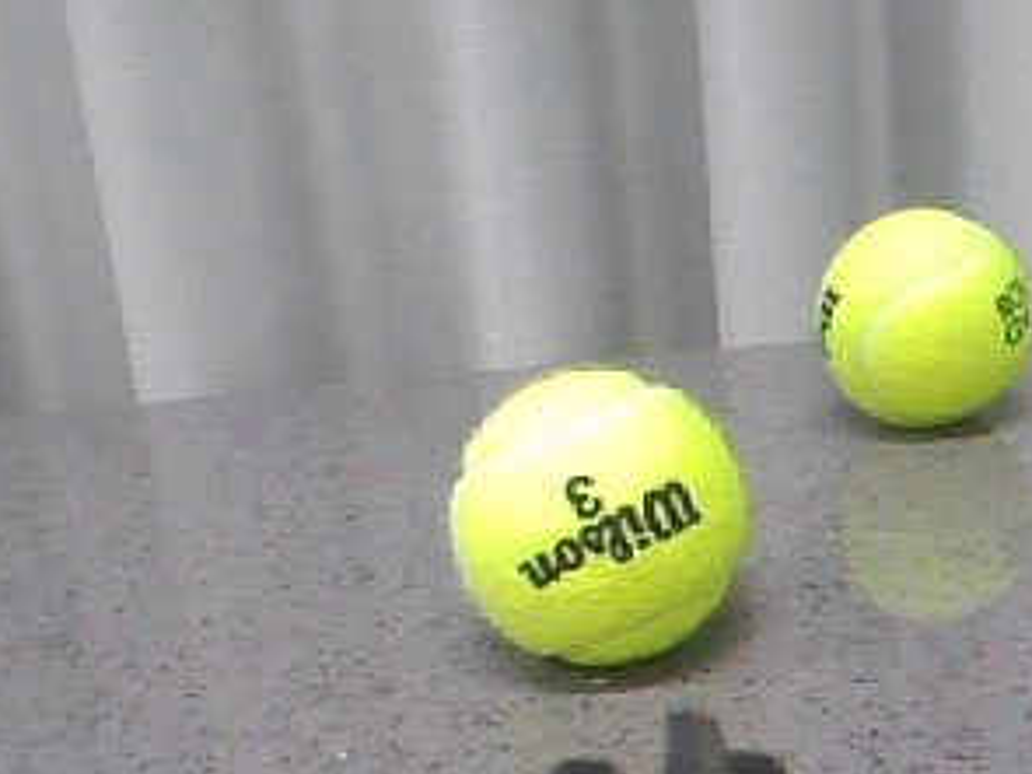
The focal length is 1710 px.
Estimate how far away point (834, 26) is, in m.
0.640
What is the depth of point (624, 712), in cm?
37.5
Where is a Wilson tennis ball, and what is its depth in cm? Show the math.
Pixel: (603, 520)
Edge pixels: (449, 516), (750, 516)
Size in pixels = 750 - 449 = 301 px
Actual size ~ 6.7 cm
Depth = focal length * actual size / size in pixels = 1710 * 6.7 / 301 = 38.1 cm
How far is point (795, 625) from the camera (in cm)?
41.0
